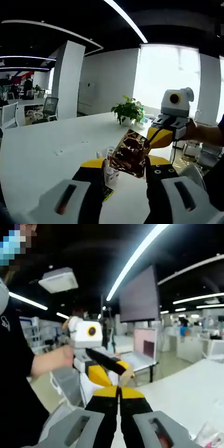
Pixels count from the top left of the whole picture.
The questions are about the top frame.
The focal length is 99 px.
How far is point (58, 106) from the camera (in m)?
2.418
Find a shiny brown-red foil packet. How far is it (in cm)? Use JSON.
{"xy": [130, 155], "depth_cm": 11.9}
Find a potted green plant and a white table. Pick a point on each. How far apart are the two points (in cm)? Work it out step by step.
Potted green plant: at (127, 111), depth ≈ 113.1 cm
White table: at (40, 149), depth ≈ 44.9 cm
Difference in the image plane ≈ 65.8 cm
Depth difference = 113.1 - 44.9 = 68.2 cm
Distance = √(difference in the image plane² + depth difference²) = √(65.8² + 68.2²) = 94.8 cm
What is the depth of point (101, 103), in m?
3.262
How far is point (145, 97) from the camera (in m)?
2.589
